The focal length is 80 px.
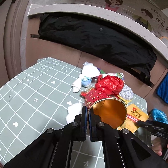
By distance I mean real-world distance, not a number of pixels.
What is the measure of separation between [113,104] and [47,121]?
0.16 meters

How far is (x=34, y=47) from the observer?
1.476 ft

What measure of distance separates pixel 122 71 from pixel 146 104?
29.0cm

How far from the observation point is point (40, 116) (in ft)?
0.55

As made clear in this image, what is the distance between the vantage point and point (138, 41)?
25.5cm

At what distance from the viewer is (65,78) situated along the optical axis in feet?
1.03

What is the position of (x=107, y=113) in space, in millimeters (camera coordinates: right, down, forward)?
(49, 59, 150)

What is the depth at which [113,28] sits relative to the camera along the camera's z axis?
0.27 meters

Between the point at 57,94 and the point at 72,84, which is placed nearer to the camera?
the point at 57,94

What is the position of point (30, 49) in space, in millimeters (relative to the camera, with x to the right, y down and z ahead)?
(-417, -268, 473)

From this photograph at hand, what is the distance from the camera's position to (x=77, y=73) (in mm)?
360

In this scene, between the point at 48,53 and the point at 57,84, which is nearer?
the point at 57,84

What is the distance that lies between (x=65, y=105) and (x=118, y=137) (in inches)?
7.27

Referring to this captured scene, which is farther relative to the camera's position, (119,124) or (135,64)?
(135,64)

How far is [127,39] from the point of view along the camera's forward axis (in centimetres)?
26.7

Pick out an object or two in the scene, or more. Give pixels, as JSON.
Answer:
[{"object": "red can", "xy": [99, 101]}]

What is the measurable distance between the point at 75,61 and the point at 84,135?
0.39m

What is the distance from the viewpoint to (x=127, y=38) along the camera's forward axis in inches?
10.43
